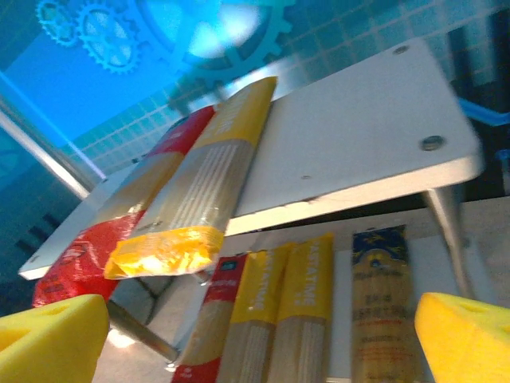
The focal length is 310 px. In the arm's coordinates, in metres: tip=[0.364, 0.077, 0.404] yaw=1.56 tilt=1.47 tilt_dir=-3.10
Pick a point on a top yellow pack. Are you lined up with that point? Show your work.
Top yellow pack: pixel (176, 239)
Going straight down, the gripper lands at: (317, 375)
Offset right in the image: about -0.070 m
Offset up in the image: about 0.090 m
Image right, in the arm's axes = (cos(yaw), sin(yaw)) = (cos(1.56), sin(1.56)) = (0.011, 1.000)
Image up, in the arm's axes = (-sin(yaw), cos(yaw)) = (-1.000, 0.011)
Move = offset right * image right + offset up * image up = -0.070 * (0.011, 1.000) + 0.090 * (-1.000, 0.011) = (-0.091, -0.069) m
New position = tip + move = (0.364, 0.077) + (-0.091, -0.069) = (0.273, 0.008) m
Distance to move = sqrt((-0.091)^2 + (-0.069)^2) = 0.114 m
Lined up (within 0.02 m)? 0.114 >= 0.02, so no
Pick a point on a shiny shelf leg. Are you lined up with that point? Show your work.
Shiny shelf leg: pixel (443, 203)
Going straight down, the gripper lands at: (317, 375)
Offset right in the image: about 0.083 m
Offset up in the image: about 0.091 m
Image right, in the arm's axes = (cos(yaw), sin(yaw)) = (cos(1.56), sin(1.56)) = (0.011, 1.000)
Image up, in the arm's axes = (-sin(yaw), cos(yaw)) = (-1.000, 0.011)
Move = offset right * image right + offset up * image up = 0.083 * (0.011, 1.000) + 0.091 * (-1.000, 0.011) = (-0.090, 0.084) m
New position = tip + move = (0.364, 0.077) + (-0.090, 0.084) = (0.274, 0.161) m
Distance to move = sqrt((-0.090)^2 + 0.084^2) = 0.123 m
Lined up (within 0.02 m)? 0.123 >= 0.02, so no
